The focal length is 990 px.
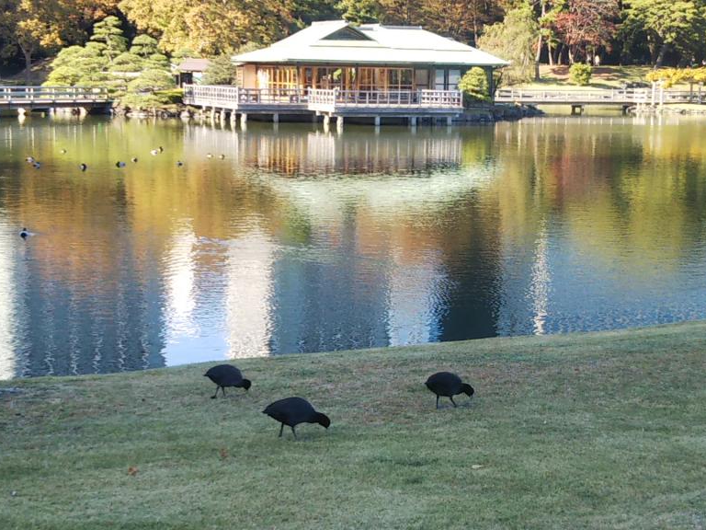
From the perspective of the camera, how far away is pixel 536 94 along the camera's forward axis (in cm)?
6808

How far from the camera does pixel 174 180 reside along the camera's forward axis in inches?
1239

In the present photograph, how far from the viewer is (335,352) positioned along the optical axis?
1241 cm

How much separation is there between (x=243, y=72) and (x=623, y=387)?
51967mm

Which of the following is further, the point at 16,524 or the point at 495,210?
the point at 495,210

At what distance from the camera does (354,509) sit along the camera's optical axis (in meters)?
6.11

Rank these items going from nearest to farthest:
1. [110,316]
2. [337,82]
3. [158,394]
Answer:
[158,394]
[110,316]
[337,82]

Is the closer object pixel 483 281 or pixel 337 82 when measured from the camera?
pixel 483 281

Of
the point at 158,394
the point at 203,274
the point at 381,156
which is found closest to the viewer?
the point at 158,394

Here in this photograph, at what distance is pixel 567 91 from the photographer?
233ft

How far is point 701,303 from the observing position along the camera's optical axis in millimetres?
17087

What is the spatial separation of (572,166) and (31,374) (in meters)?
26.8

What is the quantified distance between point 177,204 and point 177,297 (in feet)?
33.1

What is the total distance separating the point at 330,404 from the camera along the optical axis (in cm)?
880

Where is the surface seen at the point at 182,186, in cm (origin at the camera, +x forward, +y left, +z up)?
(3048, 523, 241)

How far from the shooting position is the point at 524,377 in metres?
9.64

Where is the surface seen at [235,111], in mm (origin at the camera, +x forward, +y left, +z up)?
(54021, 6375, 8332)

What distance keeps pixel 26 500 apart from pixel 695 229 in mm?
20690

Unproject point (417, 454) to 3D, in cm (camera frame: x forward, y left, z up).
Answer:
(720, -47, -138)

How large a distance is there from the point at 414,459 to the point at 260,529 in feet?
5.23

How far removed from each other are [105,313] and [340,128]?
36192 mm

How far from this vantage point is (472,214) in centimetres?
2585

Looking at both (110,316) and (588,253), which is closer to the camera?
(110,316)
